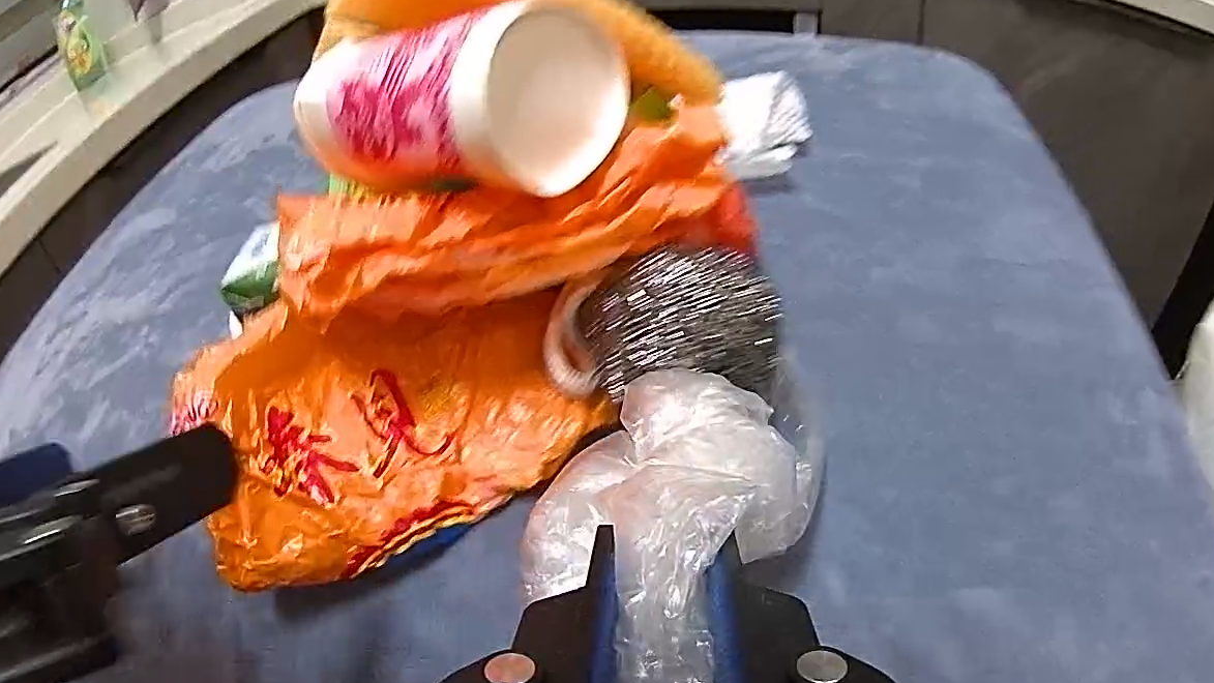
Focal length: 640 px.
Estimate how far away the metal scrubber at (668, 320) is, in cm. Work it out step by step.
Actual span ≈ 5.8 cm
Endpoints: (574, 317), (779, 325)
Apparent span = √((779 − 574)² + (325 − 317)²) = 205 px
Depth = focal length × actual span / apparent span = 640 × 5.8 / 205 = 18.1 cm
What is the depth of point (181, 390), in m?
0.139
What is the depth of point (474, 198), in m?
0.161
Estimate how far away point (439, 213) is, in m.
0.157
